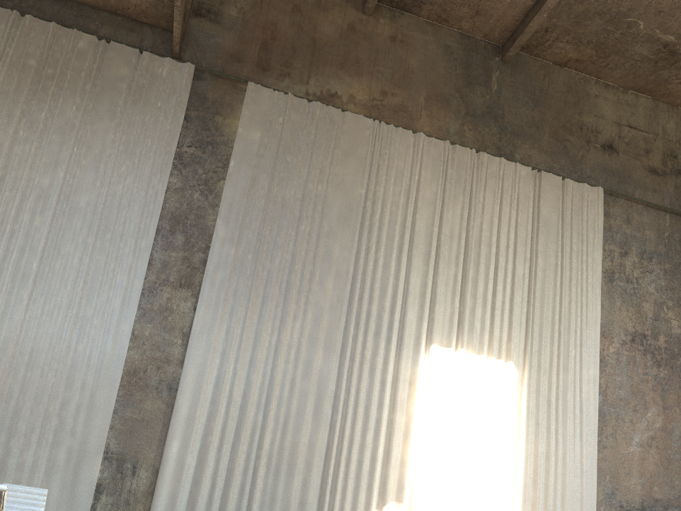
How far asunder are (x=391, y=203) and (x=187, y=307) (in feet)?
14.1

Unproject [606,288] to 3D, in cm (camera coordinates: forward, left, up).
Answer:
(1293, -548, -68)

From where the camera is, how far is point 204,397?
970cm

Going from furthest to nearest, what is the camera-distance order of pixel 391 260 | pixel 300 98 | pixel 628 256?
1. pixel 628 256
2. pixel 300 98
3. pixel 391 260

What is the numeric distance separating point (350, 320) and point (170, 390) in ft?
10.7

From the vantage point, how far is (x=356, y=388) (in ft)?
34.5

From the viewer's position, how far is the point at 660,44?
1381 centimetres

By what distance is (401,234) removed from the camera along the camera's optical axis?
1185cm

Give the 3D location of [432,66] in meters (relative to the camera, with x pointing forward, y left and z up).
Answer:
(13.69, -1.91, 3.89)

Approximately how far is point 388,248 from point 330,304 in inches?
63.7

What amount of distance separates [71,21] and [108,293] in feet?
16.9

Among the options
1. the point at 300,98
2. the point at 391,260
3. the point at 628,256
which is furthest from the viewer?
the point at 628,256

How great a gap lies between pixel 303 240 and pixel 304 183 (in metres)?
1.16

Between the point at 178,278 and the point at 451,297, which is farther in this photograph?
the point at 451,297

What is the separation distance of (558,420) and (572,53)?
8.05 meters

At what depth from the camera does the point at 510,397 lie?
11.2 m

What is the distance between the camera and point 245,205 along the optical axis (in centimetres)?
1114

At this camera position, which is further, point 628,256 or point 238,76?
point 628,256

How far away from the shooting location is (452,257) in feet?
39.3

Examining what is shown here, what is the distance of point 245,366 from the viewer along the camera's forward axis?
33.2ft

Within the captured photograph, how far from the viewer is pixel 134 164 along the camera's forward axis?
10849mm

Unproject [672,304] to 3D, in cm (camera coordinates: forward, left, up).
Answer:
(1327, -705, -104)

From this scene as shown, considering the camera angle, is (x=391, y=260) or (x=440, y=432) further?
(x=391, y=260)
